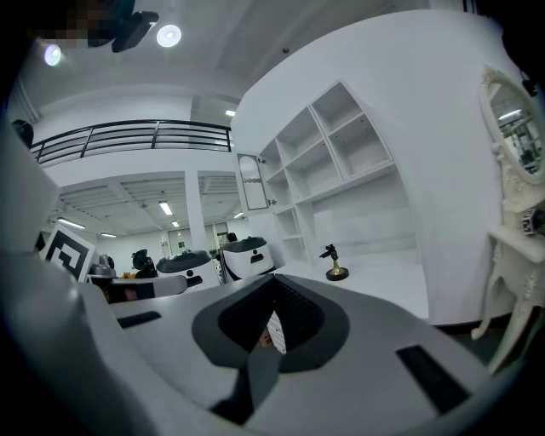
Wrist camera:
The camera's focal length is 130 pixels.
(1) The point at (172, 156) is how far from the camera?
Solution: Estimated at 1.81 m.
(2) Find a lamp and give the pixel. If it isn't there, say 'n/a'.
Solution: (336, 269)
